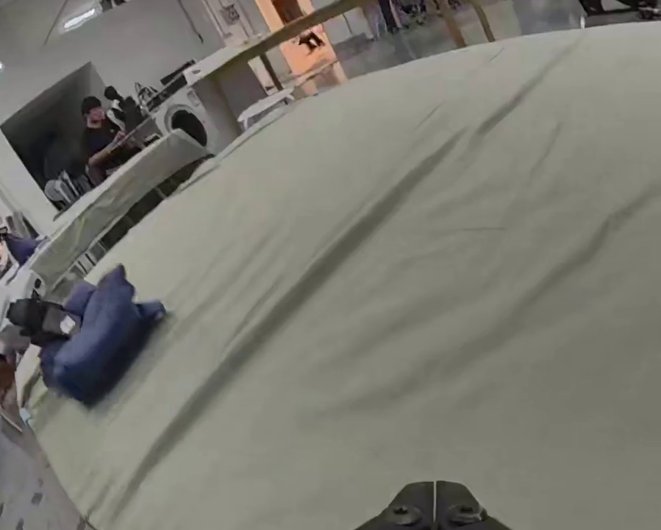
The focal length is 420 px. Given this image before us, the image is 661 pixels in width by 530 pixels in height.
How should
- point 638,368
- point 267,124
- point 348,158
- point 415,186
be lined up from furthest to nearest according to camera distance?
point 267,124 → point 348,158 → point 415,186 → point 638,368

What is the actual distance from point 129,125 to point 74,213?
1950 mm

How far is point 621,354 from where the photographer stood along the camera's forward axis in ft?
0.554

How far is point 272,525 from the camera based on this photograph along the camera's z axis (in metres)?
0.201

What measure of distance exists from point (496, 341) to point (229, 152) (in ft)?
3.577

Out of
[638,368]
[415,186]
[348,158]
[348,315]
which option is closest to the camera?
[638,368]

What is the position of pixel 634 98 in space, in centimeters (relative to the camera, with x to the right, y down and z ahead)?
(33.1, -20.6, 36.6)

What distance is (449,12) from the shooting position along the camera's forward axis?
1593 millimetres

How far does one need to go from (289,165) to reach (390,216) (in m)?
0.376

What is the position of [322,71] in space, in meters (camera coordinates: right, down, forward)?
(-0.238, -2.882, 5.901)

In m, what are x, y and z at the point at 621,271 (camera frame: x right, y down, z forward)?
(0.172, 0.000, 0.206)

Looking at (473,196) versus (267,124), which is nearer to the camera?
(473,196)

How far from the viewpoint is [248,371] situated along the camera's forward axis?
0.315m

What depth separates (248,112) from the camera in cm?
191.9

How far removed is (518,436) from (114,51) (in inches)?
319.23

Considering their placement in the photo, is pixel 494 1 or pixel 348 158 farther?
pixel 494 1

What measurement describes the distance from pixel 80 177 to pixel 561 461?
7284 millimetres

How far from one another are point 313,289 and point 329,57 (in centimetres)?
729.5

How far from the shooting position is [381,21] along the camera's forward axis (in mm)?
6110

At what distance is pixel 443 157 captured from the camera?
44.1 cm

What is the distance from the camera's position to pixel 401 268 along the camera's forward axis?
1.039 ft

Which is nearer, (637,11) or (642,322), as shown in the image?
(642,322)

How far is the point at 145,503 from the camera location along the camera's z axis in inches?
10.44
